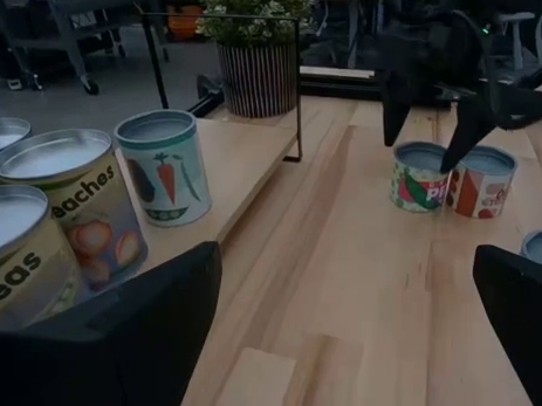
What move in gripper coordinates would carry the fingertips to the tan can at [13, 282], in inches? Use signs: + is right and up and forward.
-6.1, -1.7, 2.2
